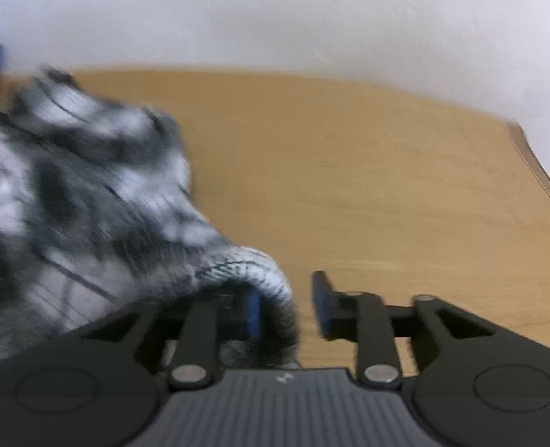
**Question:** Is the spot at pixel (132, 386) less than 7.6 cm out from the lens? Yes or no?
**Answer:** yes

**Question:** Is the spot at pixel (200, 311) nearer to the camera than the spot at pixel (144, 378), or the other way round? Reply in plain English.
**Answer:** The nearer one is the spot at pixel (144, 378).

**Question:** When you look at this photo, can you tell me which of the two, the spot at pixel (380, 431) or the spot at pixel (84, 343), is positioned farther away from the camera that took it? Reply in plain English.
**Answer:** The spot at pixel (84, 343) is deeper.

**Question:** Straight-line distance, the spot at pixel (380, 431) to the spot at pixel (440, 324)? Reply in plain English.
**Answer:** ~4.3 cm

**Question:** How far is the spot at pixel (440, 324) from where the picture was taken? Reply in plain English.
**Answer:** I'd estimate 7.6 cm.

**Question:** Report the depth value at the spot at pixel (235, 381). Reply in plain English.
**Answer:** It's about 5.9 cm away.

